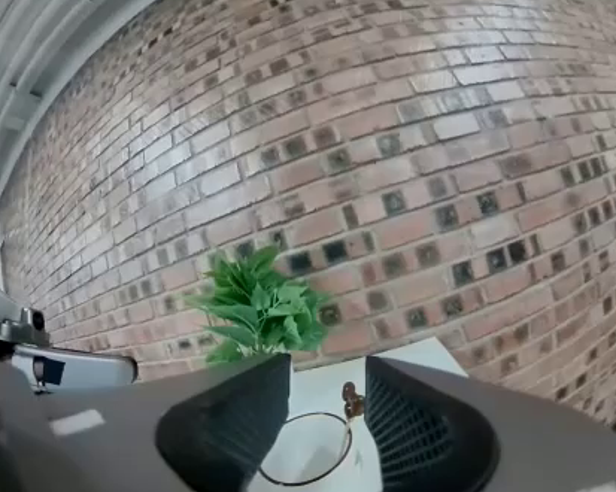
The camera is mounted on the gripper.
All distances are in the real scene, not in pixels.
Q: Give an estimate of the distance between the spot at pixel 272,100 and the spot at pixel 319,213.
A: Roughly 30.3 cm.
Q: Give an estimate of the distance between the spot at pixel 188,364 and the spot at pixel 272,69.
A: Roughly 79.1 cm.
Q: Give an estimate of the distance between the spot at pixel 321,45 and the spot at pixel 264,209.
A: Roughly 44.4 cm.
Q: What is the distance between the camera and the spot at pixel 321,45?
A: It's roughly 45.7 cm from the lens.
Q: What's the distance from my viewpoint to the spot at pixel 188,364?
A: Around 53.0 cm.
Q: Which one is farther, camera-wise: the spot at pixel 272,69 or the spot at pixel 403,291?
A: The spot at pixel 272,69 is farther.
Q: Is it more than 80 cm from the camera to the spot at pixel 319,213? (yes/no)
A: no
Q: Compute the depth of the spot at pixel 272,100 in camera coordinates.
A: About 48.2 cm.
